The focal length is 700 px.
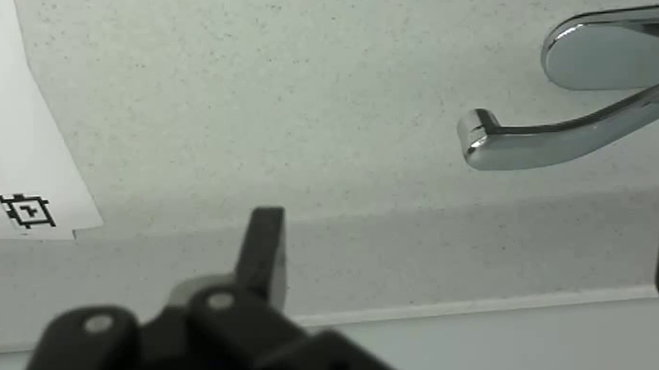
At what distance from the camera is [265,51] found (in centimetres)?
48.7

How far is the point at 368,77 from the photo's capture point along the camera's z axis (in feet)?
1.649

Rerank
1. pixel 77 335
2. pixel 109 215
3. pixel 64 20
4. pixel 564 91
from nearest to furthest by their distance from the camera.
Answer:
1. pixel 77 335
2. pixel 64 20
3. pixel 564 91
4. pixel 109 215

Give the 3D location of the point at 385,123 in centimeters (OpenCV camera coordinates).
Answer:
(4.3, -4.8, 53.1)

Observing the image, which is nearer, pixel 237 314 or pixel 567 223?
pixel 237 314

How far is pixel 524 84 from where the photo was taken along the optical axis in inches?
19.96

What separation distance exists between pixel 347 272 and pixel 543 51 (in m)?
0.223

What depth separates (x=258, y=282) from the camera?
0.418 feet

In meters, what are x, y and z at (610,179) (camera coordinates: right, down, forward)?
(0.230, -0.005, 0.570)

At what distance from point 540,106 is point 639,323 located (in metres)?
0.170

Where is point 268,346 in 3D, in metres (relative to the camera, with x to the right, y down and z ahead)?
(-0.009, 0.023, 0.102)

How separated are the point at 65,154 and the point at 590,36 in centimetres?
40.2

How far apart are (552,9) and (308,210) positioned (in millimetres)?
255

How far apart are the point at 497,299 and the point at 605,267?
86 millimetres

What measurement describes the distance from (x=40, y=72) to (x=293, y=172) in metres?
0.203

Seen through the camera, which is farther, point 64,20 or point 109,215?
point 109,215

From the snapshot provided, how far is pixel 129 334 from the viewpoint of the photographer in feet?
0.356

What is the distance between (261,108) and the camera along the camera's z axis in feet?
1.712

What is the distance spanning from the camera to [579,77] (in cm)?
49.2

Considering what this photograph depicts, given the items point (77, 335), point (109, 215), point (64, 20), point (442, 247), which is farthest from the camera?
point (109, 215)

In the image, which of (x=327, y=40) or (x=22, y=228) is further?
(x=22, y=228)

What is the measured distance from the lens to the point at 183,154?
0.550 m

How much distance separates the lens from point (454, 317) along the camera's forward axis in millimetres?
523
